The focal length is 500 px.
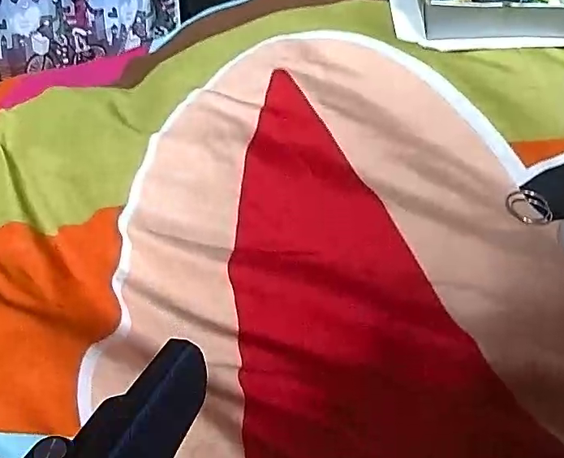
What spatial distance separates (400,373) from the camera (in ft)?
0.703

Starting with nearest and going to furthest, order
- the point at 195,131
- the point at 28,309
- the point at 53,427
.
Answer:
the point at 53,427, the point at 28,309, the point at 195,131

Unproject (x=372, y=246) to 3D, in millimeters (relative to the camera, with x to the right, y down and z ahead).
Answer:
(50, 10, 272)

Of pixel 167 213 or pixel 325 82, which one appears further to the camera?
pixel 325 82

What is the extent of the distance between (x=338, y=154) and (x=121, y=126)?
0.188 meters

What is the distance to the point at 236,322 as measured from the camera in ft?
0.874

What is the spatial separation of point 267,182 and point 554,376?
20.7 cm

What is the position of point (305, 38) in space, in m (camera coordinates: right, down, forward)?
(0.015, -0.159, 0.400)

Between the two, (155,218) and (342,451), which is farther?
(155,218)

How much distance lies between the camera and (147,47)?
0.649 m

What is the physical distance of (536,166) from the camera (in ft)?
0.966

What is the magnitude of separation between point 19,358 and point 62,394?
43 mm

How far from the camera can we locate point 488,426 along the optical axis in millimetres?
171

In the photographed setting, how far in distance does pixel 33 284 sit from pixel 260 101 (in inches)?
8.29

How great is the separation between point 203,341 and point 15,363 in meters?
0.107

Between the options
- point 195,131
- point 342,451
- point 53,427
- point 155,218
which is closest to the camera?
point 342,451

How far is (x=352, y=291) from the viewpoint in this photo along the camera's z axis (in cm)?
25.5

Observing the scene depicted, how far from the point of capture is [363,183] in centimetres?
30.3

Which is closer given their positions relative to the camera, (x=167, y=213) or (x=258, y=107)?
(x=167, y=213)

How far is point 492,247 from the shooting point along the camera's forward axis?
250 mm

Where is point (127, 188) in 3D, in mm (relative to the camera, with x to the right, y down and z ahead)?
(-112, -27, 343)

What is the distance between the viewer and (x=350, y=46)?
379 millimetres

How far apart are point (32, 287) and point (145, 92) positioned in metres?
0.212
